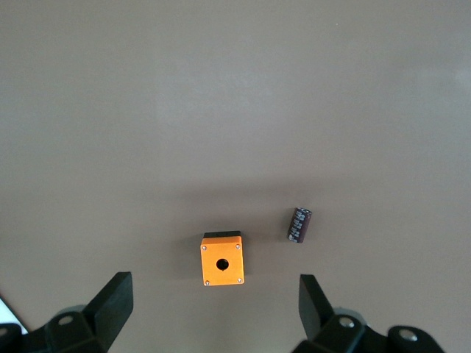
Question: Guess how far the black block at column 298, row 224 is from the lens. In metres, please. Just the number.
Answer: 0.53

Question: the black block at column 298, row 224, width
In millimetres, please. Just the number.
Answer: 32

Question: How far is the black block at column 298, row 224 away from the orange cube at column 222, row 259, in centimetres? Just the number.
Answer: 15

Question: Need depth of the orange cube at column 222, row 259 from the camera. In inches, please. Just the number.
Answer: 20

